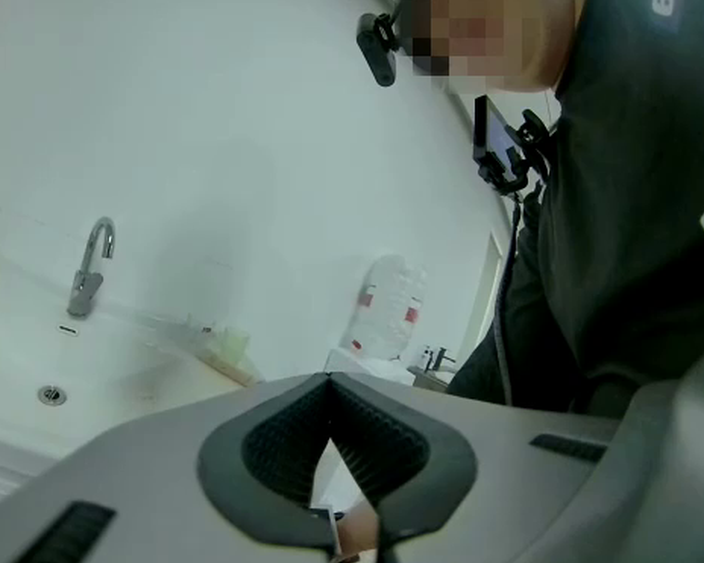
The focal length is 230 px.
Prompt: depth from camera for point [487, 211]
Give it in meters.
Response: ~2.232 meters.

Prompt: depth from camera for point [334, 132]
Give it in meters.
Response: ~0.809 meters.

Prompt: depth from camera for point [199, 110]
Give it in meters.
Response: ~0.472 meters.

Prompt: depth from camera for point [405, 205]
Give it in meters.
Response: ~1.202 meters.

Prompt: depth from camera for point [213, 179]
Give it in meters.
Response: ~0.556 meters.

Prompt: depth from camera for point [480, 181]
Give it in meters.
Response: ~1.986 meters.

